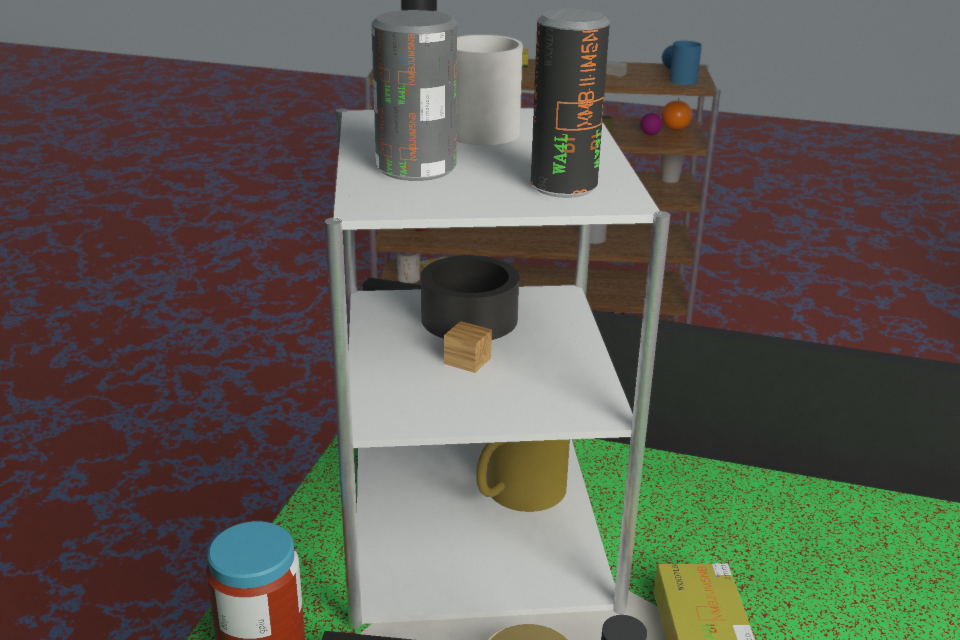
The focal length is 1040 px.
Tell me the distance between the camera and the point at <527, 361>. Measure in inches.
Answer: 38.0 inches
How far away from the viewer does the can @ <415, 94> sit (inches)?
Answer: 31.3 inches
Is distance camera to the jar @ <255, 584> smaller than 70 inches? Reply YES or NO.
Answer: YES
